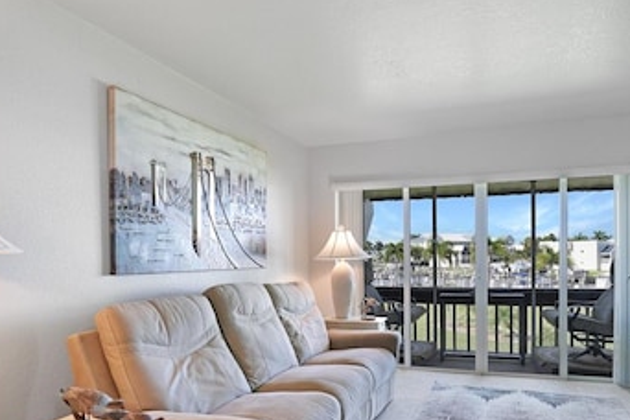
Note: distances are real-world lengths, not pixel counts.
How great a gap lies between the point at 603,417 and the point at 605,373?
3.82 feet

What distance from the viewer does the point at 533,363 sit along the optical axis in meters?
3.94

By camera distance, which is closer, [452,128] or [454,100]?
[454,100]

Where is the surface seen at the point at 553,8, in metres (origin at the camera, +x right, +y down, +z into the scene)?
(1.14, -0.93, 2.01)

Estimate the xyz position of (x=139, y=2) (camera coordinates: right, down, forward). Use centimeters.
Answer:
(-76, -90, 216)

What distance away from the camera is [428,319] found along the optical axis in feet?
14.7

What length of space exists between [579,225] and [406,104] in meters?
2.01

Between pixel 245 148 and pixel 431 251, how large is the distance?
7.01 ft

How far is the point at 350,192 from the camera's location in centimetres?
454

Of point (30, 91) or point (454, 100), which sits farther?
point (454, 100)

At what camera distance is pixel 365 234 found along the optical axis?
179 inches

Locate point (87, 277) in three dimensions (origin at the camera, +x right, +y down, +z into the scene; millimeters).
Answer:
(-1089, 354, 2185)

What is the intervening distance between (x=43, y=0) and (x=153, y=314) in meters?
1.47

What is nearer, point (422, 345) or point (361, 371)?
point (361, 371)

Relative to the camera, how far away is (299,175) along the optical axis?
14.6 ft

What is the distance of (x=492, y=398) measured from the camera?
303 cm

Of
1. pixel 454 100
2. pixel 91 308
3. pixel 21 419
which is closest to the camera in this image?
pixel 21 419

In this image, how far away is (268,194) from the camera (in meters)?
3.82

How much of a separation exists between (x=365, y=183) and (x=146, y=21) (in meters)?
2.53

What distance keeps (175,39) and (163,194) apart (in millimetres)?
836

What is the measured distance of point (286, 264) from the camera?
13.4 ft

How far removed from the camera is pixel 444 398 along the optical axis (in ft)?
10.1

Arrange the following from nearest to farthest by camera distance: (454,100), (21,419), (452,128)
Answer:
(21,419) → (454,100) → (452,128)
